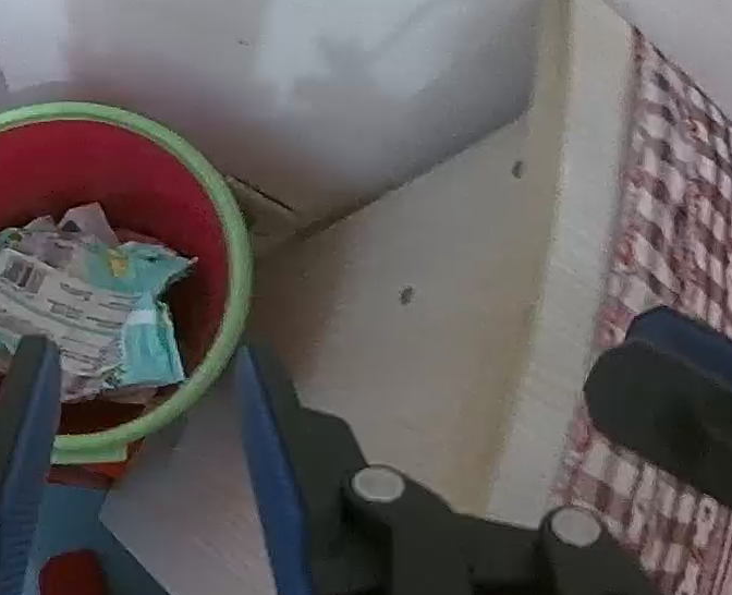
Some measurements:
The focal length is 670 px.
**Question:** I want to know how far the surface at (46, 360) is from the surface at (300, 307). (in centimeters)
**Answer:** 46.9

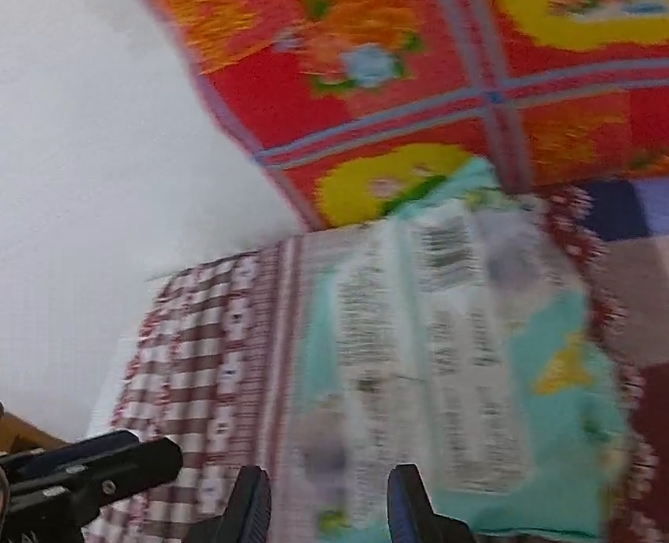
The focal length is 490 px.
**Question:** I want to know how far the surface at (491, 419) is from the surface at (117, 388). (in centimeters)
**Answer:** 29.4

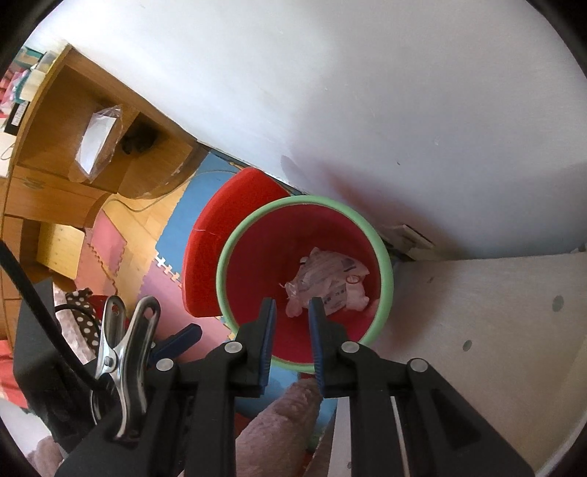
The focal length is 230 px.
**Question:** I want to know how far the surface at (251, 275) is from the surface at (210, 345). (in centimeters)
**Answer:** 64.3

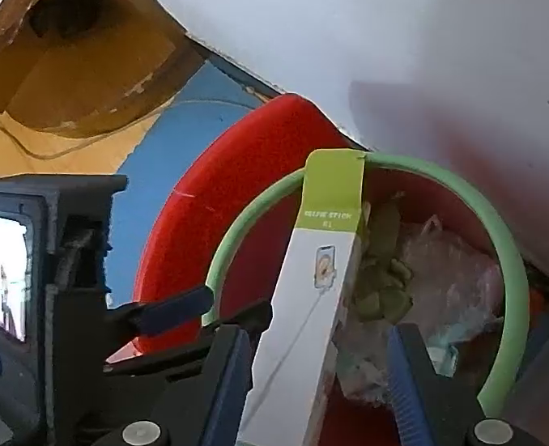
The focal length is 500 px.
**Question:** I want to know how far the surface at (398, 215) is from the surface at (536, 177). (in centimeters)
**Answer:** 12.9

